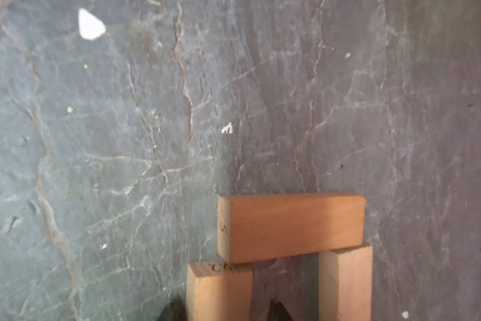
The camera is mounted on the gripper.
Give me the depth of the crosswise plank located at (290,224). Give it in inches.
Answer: 4.0 inches
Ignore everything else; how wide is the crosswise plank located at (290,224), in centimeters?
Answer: 2.6 centimeters
